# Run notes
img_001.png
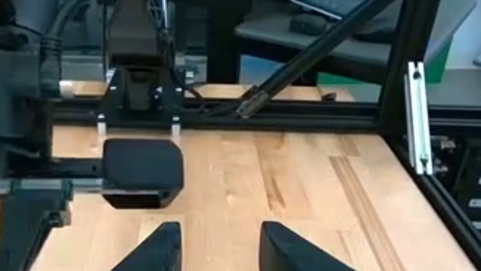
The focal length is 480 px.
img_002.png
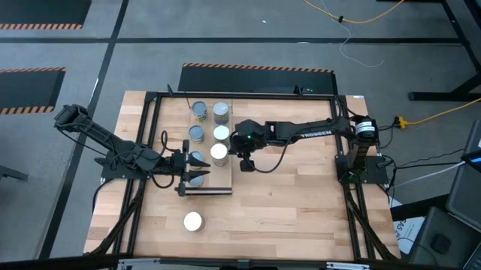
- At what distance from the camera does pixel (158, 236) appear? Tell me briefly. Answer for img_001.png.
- Depth: 3.7 inches.
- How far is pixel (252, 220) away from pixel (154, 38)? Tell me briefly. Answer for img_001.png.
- They're about 10.7 inches apart.
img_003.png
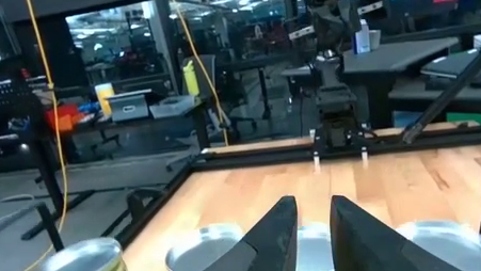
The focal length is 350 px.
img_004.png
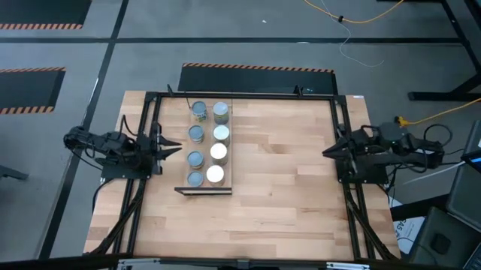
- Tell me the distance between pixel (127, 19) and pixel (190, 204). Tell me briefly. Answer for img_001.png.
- That's roughly 10.0 inches.
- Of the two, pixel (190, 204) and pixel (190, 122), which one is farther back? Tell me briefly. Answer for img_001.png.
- I'd go with pixel (190, 122).
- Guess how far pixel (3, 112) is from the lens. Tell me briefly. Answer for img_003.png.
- That's 90.8 inches.
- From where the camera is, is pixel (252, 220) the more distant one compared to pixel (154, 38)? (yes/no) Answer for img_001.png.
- No
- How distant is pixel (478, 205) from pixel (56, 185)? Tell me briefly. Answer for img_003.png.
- roughly 116.3 inches
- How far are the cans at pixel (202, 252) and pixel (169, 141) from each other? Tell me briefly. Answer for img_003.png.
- My estimate is 150.6 inches.
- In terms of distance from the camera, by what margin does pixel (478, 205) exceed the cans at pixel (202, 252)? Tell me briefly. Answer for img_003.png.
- Pixel (478, 205) sits 7.8 inches further back.
